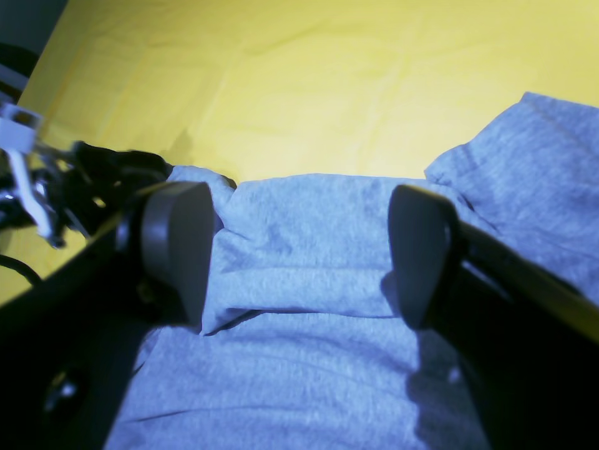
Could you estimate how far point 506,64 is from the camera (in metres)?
0.252

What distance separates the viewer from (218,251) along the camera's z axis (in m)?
0.333

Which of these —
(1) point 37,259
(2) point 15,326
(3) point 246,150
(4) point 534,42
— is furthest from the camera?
(1) point 37,259

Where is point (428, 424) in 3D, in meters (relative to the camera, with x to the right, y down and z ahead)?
(0.081, 0.125, 0.214)

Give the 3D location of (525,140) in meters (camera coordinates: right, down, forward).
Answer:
(0.152, -0.057, 0.229)

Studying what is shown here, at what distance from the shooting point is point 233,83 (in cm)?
39.9

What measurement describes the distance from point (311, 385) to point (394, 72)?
10.57 inches

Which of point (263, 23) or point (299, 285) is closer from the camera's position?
point (299, 285)

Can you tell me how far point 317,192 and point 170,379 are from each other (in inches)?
8.97

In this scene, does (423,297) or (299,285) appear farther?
(299,285)

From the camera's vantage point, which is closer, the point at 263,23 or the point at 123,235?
the point at 123,235

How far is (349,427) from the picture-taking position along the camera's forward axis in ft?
0.791

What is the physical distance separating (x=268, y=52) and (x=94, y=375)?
387mm

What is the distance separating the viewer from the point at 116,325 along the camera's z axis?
0.238 ft

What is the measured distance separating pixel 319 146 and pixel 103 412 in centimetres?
27.6

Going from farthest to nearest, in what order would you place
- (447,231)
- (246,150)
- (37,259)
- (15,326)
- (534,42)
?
(37,259) → (246,150) → (534,42) → (447,231) → (15,326)

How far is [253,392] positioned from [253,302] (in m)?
0.073

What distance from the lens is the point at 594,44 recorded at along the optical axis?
227 millimetres

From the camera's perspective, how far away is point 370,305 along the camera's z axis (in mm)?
250

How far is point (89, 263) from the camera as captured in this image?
0.071 meters

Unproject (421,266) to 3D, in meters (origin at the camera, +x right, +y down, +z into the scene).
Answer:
(0.031, 0.010, 0.086)

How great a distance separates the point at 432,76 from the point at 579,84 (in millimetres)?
98

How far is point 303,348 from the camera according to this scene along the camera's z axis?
0.273 metres
